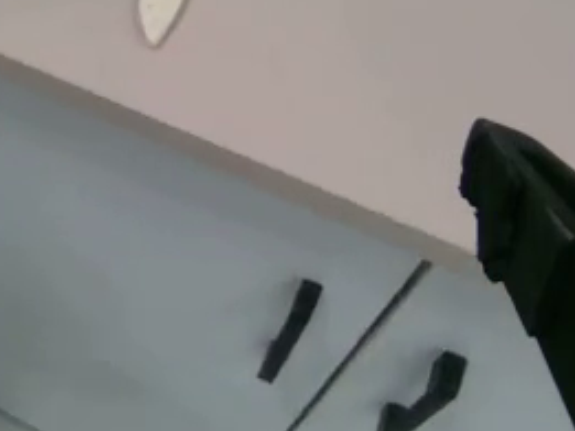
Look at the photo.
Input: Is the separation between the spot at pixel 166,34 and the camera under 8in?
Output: No
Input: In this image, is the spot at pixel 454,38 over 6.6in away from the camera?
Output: Yes
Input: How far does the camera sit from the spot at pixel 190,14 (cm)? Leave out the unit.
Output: 35.2
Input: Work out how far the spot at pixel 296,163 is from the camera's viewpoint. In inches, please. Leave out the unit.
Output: 12.4
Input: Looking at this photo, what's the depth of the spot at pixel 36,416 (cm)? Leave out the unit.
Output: 81.6
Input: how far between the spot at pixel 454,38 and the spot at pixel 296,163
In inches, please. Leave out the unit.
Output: 5.0
